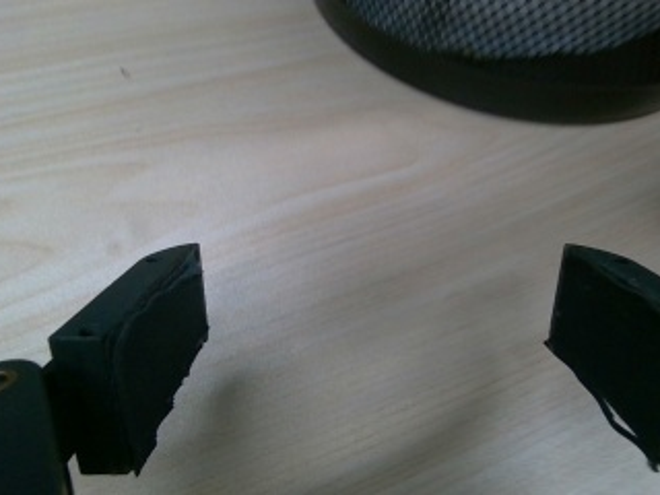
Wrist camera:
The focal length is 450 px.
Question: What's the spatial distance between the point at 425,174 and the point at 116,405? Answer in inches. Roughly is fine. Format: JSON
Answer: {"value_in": 5}

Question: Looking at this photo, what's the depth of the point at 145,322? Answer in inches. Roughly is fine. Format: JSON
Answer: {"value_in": 3}

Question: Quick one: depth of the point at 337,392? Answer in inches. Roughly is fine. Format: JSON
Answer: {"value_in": 5}

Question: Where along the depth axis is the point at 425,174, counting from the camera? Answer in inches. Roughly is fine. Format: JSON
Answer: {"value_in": 6}

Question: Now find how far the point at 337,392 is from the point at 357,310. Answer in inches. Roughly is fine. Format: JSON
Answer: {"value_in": 1}

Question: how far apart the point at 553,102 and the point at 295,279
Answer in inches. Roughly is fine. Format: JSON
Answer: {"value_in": 4}

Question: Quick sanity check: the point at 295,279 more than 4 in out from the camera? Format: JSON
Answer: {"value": true}

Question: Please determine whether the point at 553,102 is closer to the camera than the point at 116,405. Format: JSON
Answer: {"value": false}

